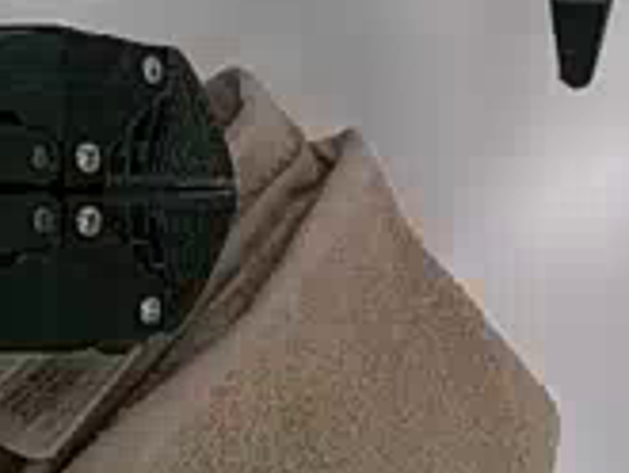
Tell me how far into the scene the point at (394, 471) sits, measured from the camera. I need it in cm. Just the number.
25.6

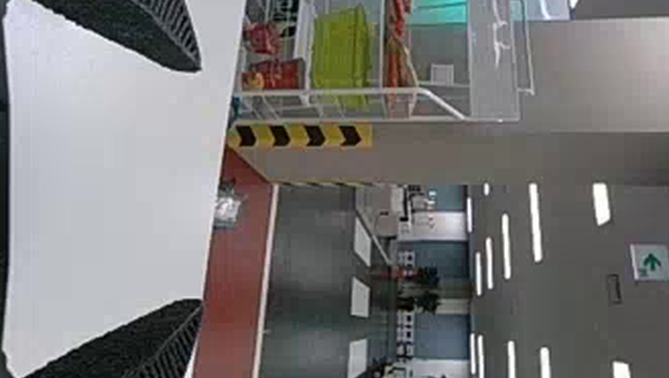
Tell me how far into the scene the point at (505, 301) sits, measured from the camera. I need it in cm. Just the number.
844.6

